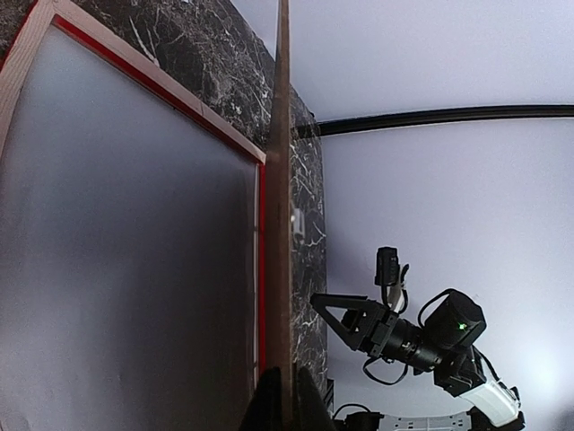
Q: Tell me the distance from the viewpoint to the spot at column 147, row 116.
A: Approximately 22.4 centimetres.
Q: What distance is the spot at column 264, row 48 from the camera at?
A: It's roughly 47.3 centimetres from the lens.
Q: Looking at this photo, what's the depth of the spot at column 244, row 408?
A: Roughly 32.7 centimetres.
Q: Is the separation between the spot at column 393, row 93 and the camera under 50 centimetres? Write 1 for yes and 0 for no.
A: 0
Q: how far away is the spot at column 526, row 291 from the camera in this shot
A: About 61.7 centimetres from the camera.
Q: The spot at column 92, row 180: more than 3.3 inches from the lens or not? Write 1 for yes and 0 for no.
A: 1
